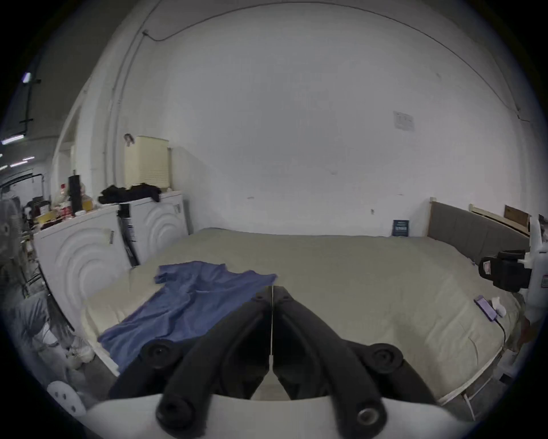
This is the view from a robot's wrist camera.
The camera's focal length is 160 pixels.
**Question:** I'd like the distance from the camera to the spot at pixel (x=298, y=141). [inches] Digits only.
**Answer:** 44.1

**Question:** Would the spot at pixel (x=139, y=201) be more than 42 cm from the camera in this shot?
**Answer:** yes

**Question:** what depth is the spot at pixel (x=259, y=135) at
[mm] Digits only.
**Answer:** 1150

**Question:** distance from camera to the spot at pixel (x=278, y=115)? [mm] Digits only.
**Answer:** 1087

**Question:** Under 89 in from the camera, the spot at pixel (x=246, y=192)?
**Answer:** yes

